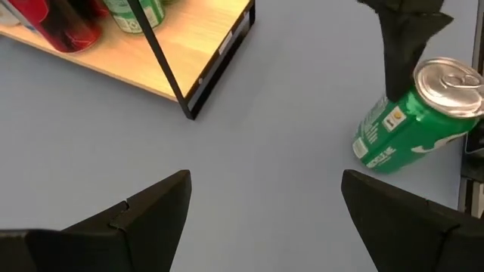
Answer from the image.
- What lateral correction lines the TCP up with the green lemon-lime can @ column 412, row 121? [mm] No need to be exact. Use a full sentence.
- The lateral move that lines the hand up with the green lemon-lime can @ column 412, row 121 is 119 mm right.
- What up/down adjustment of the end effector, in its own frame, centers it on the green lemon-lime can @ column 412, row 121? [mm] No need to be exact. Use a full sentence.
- In the wrist view, the vertical jog that puts the tool tip in line with the green lemon-lime can @ column 412, row 121 is 4 mm up.
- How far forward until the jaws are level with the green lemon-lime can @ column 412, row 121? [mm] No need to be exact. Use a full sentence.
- Only counting the approach direction, the green lemon-lime can @ column 412, row 121 is forward of the fingertip plane by 84 mm.
